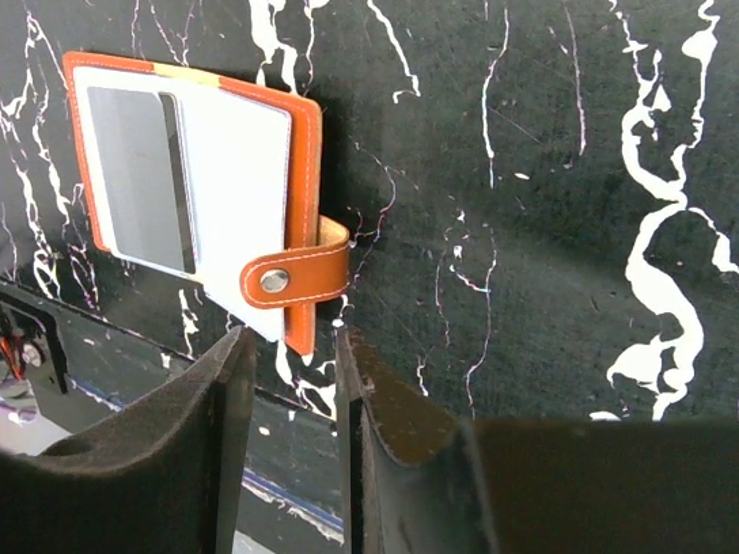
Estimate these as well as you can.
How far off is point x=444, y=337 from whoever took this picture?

23.2 centimetres

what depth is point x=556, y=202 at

18.9 centimetres

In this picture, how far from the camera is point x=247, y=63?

22.5 centimetres

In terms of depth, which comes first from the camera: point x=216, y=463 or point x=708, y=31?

point x=216, y=463

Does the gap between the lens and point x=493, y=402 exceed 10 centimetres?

yes

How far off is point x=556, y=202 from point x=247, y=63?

12.7 centimetres

